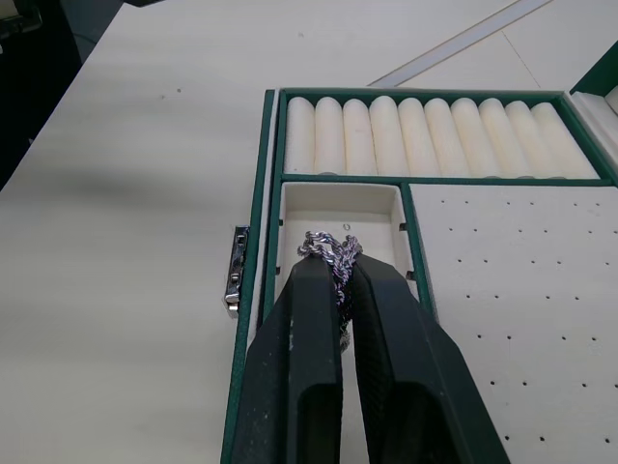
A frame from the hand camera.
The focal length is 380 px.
Roughly how far is point (562,297) from point (319,118) in the actual scene in mm?
139
Point (319,118) vs point (68,445): is the first one farther from the camera? (yes/no)
Yes
What distance separates point (400,225) from the camera in mm?
162
Tell me the distance from the viewpoint to point (90,84). Use mm.
316
Point (562,297) and point (343,188): which is further from the camera?
point (343,188)
Along the viewing direction, how far away is point (449,226) in mm?
159
Measure the straight-line distance from point (68,445) to point (400,225). Use mm.
168
